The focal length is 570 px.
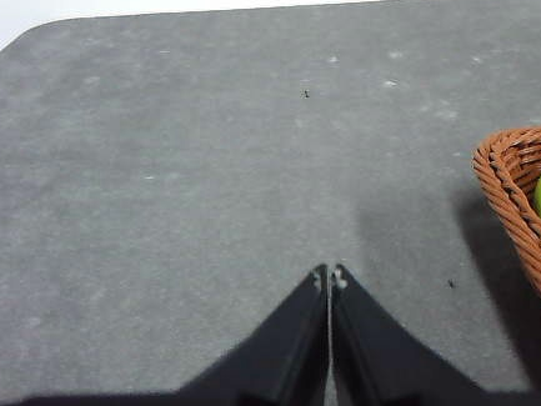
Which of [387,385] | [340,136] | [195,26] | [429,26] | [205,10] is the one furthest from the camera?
[205,10]

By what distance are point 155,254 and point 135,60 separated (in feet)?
1.078

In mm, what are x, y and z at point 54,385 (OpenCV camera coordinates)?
(-96, 82, 273)

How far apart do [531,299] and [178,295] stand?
18.3 cm

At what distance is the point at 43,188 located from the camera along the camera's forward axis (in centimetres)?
41.3

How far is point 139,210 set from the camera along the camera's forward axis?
37.9cm

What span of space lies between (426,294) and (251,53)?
1.267 feet

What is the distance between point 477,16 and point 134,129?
0.421 metres

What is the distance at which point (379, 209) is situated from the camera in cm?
35.4

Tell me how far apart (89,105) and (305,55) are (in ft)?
0.707

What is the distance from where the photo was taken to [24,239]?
14.43 inches

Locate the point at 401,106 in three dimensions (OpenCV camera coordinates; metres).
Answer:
(0.111, -0.081, 0.468)

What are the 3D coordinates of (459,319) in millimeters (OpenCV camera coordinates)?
(93, 57, 275)

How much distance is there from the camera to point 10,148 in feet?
1.529

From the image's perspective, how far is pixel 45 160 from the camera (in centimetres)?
44.6

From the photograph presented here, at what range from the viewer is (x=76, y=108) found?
519mm

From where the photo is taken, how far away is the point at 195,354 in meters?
0.278

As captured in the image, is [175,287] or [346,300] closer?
[346,300]

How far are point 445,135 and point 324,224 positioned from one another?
0.141m

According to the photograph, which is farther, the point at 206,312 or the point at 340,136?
the point at 340,136

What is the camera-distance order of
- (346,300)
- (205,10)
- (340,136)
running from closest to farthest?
1. (346,300)
2. (340,136)
3. (205,10)

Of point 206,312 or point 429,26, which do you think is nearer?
point 206,312

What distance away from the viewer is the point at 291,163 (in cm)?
41.0
